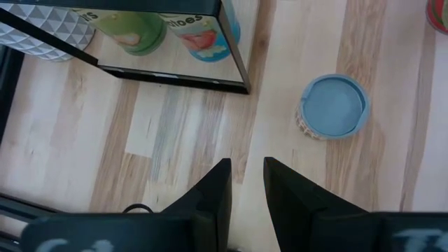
the blue-topped can seen at (333,109) less than 40 centimetres from the end effector fingertips

Yes

